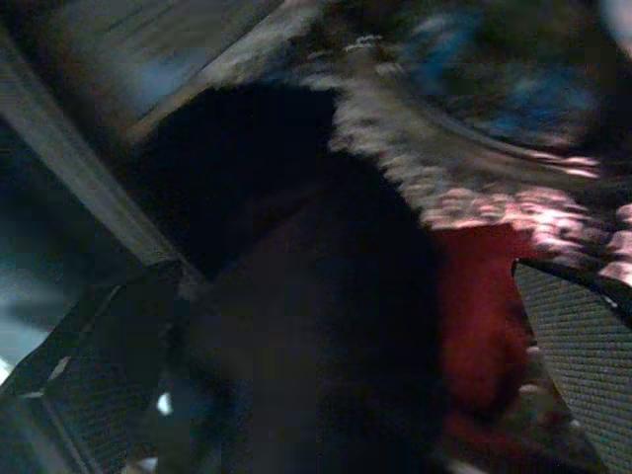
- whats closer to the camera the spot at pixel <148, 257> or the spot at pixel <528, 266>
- the spot at pixel <528, 266>
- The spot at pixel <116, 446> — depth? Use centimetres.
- approximately 6.9 cm
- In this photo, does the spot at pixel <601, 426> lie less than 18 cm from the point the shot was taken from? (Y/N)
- Y
